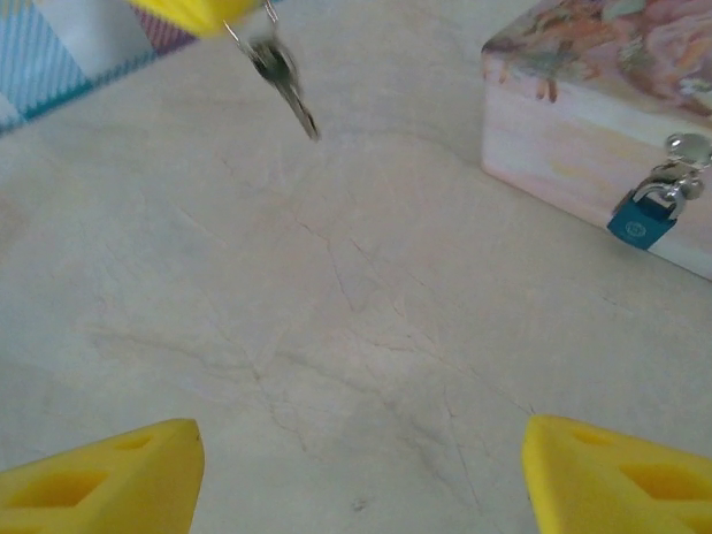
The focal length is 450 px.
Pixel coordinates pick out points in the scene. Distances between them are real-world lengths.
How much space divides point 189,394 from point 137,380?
1.49 inches

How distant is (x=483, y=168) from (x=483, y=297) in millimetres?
104

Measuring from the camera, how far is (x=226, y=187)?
0.361 meters

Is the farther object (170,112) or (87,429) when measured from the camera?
(170,112)

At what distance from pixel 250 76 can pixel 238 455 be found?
36.9cm

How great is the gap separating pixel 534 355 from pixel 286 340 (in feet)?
0.454

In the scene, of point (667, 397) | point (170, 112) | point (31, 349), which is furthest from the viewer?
point (170, 112)

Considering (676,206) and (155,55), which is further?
(155,55)

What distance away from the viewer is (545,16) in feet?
0.860

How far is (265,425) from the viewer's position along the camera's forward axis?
24.0 cm

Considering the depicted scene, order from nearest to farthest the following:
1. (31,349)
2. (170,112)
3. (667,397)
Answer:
1. (667,397)
2. (31,349)
3. (170,112)

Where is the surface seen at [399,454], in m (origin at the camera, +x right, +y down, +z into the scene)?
(0.021, 0.091, 0.220)

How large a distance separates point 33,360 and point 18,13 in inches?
15.94

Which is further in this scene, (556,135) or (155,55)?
(155,55)

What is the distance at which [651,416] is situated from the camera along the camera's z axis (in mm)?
210

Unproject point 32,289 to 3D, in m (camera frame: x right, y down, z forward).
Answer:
(-0.241, 0.017, 0.333)

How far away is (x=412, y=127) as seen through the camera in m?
0.362

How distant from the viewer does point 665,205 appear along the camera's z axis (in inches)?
8.73

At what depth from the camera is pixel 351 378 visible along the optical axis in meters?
0.247

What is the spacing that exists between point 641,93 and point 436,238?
131 mm

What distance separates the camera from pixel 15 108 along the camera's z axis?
526mm

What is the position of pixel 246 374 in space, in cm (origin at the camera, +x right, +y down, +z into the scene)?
(-6.3, 6.2, 26.0)

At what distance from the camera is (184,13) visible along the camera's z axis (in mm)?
98
